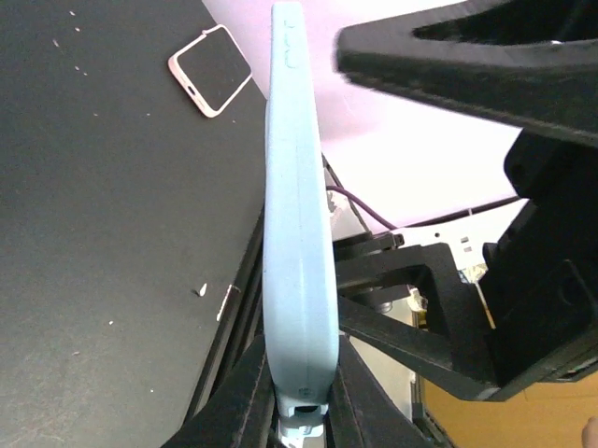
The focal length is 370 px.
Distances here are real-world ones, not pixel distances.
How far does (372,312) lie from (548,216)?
70 mm

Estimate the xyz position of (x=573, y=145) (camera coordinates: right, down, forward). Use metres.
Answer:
(0.084, -0.025, 0.112)

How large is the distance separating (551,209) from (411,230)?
26.3 cm

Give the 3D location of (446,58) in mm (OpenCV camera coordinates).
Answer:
(27, -31, 67)

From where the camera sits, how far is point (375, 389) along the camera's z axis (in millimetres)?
64

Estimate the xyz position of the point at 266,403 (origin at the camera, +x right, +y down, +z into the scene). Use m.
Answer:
(-0.006, 0.033, 0.068)

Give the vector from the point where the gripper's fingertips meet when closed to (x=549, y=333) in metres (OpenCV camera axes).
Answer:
(0.078, 0.001, 0.019)

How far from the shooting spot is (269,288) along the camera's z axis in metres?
0.07

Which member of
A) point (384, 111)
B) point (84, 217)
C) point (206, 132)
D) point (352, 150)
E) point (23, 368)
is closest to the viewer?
point (23, 368)

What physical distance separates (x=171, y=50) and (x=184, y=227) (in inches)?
7.90

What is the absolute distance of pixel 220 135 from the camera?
1.423ft

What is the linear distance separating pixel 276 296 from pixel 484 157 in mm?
675

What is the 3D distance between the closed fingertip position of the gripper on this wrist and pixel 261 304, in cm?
31.5

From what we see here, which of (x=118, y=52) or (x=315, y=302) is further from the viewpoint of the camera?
(x=118, y=52)

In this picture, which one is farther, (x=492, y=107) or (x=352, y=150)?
(x=352, y=150)

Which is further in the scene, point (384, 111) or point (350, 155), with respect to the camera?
point (350, 155)

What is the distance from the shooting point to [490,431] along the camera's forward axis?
207.4 centimetres

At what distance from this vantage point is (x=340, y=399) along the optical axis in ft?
0.22

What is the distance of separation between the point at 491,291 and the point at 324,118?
54.0 centimetres

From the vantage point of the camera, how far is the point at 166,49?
1.278ft

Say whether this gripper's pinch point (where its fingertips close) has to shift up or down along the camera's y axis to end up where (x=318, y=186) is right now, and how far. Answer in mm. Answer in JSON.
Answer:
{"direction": "up", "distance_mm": 42}

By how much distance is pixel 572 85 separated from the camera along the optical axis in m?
0.06

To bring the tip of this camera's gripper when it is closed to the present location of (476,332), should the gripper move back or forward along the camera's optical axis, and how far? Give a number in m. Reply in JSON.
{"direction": "forward", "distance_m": 0.048}

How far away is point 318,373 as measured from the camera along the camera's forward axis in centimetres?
6.8

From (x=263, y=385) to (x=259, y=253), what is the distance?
37.2 cm

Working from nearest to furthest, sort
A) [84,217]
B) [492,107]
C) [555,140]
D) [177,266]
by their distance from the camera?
[492,107], [555,140], [84,217], [177,266]

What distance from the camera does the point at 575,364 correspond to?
0.390 ft
